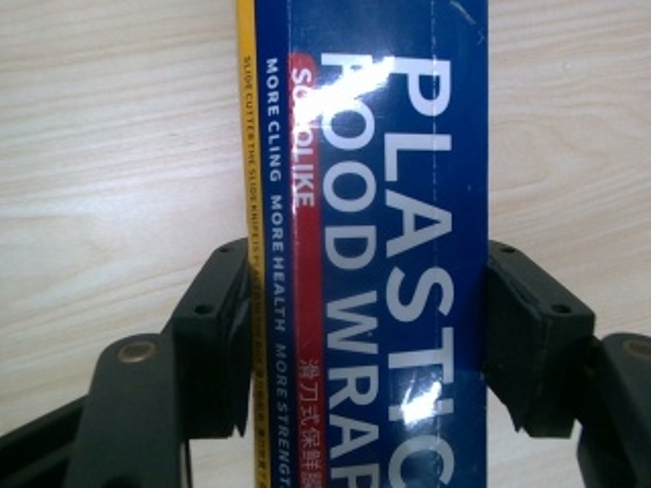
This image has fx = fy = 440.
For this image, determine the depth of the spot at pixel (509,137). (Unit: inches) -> 7.8 inches
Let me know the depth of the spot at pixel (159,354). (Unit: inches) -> 2.6 inches
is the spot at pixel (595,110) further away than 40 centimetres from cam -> No
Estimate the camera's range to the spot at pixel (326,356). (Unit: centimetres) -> 8.2 centimetres
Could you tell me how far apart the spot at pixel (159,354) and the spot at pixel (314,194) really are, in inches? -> 1.5 inches
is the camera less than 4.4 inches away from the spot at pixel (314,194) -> Yes
